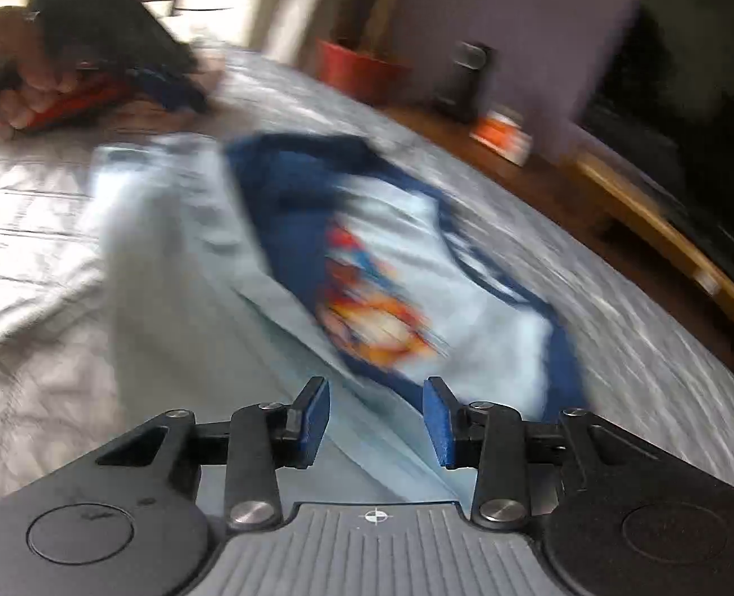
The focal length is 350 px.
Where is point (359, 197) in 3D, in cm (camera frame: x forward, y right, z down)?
(31.8, -0.7, -8.8)

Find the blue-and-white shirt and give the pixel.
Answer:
(404, 271)

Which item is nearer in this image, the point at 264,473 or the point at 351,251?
the point at 264,473

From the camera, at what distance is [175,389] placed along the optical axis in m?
0.156

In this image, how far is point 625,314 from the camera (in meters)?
0.351

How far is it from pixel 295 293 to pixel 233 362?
63 mm

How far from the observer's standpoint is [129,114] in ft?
0.986

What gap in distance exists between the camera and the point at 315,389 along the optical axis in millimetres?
115

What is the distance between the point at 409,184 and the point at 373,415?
261 mm

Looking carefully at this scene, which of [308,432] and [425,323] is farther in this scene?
[425,323]

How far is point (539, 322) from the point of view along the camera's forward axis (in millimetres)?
282

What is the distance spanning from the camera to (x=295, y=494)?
0.475ft

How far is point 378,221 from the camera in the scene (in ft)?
0.997

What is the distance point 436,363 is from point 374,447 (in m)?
0.071

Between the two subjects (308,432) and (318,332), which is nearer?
(308,432)

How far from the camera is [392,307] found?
243 millimetres

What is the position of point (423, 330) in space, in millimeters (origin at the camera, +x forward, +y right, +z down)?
(237, 36, 21)

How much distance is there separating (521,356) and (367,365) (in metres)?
0.120
